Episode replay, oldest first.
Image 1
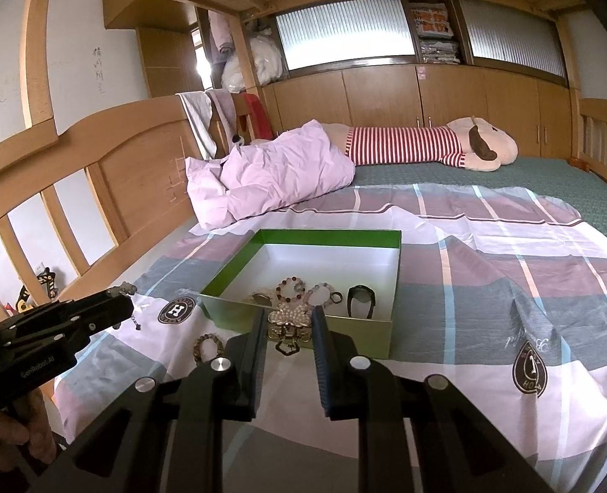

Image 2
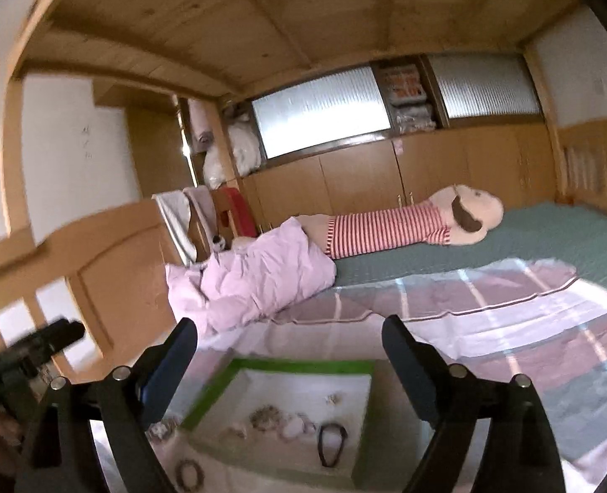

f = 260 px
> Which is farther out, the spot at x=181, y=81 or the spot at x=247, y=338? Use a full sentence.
Depth comparison of the spot at x=181, y=81 and the spot at x=247, y=338: the farther is the spot at x=181, y=81.
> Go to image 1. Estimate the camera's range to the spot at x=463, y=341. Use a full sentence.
The depth at the spot at x=463, y=341 is 27.7 cm.
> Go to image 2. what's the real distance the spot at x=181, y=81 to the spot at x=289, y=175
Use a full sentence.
Measured point to point, the spot at x=181, y=81 and the spot at x=289, y=175 are 74.0 cm apart.
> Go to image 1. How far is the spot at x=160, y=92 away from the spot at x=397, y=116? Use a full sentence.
The estimated distance from the spot at x=397, y=116 to the spot at x=160, y=92 is 206.7 cm.
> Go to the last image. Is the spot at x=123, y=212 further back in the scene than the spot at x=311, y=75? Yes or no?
no
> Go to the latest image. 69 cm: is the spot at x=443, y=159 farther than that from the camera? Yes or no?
yes
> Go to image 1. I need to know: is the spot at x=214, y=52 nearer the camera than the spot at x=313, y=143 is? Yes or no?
no
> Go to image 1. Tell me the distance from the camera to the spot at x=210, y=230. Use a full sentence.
The range from the camera to the spot at x=210, y=230 is 73.9 cm.
